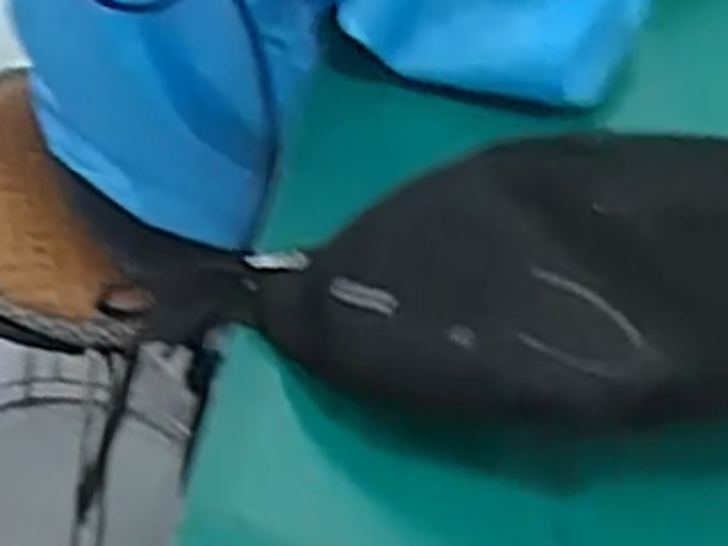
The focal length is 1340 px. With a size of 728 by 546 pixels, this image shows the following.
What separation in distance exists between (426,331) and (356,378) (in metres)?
0.035

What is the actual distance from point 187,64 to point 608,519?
1.150ft

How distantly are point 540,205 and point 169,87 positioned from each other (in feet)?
0.963

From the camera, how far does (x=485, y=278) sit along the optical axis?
0.562m

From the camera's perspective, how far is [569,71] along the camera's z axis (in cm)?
74.1

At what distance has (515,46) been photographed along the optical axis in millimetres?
723

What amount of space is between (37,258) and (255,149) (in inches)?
8.67

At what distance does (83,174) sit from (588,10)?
13.82 inches

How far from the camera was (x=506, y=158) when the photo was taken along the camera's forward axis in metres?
0.560

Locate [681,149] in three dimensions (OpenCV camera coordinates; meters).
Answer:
(0.139, -0.056, 0.615)

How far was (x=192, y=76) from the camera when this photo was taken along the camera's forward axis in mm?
765

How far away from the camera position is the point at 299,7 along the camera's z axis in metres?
0.758

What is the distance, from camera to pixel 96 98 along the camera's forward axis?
32.37 inches

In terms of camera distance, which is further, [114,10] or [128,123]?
[128,123]

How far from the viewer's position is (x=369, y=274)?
55.5 cm

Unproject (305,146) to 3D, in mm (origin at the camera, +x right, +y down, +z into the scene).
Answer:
(-34, -75, 793)

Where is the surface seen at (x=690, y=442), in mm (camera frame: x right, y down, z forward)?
(130, 67, 577)

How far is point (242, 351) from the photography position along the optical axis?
1.865 ft

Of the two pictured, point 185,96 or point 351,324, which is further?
point 185,96

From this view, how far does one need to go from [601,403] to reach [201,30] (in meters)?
0.304

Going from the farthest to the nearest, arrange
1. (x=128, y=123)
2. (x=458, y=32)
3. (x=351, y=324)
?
(x=128, y=123) > (x=458, y=32) > (x=351, y=324)

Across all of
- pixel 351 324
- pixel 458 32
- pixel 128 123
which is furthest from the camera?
pixel 128 123

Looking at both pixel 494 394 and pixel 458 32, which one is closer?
pixel 494 394
